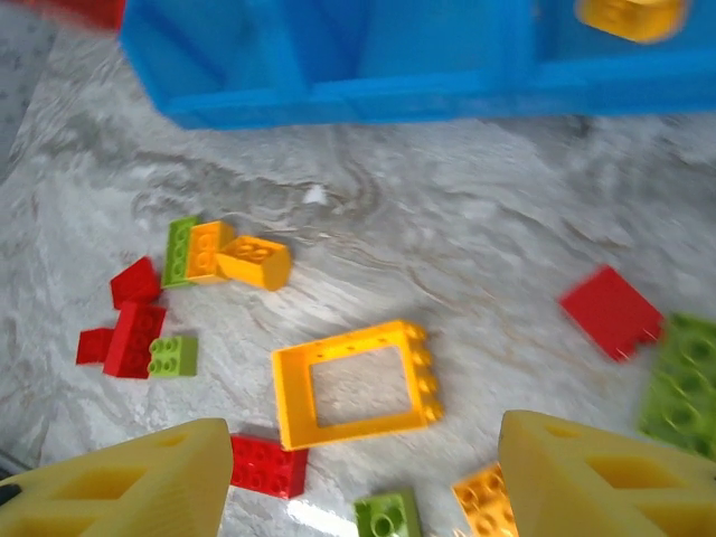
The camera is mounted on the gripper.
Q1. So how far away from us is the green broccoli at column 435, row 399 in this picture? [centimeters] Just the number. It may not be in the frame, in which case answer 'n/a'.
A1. n/a

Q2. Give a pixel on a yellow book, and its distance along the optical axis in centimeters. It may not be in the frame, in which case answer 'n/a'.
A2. n/a

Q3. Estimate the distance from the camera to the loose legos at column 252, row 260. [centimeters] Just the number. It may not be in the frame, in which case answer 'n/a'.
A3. 32.8

